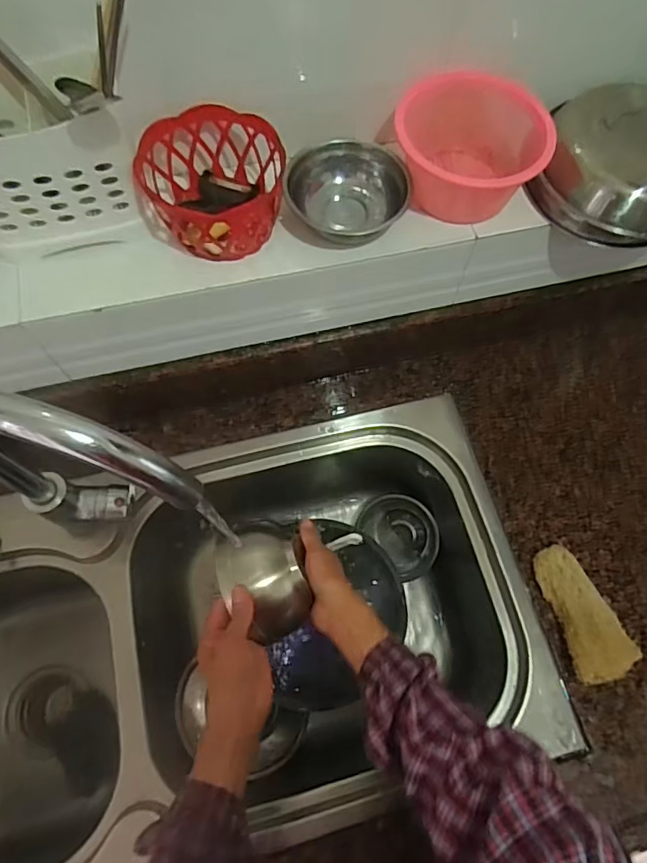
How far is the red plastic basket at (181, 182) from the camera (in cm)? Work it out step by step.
Endpoints: (208, 104), (209, 261)
Real size ≈ 15.1 cm
Size in pixels = √((209 − 208)² + (261 − 104)²) = 157 px
Focal length ≈ 530 px
Depth = focal length × real size ÷ size in pixels = 530 × 15.1 ÷ 157 = 51.0 cm
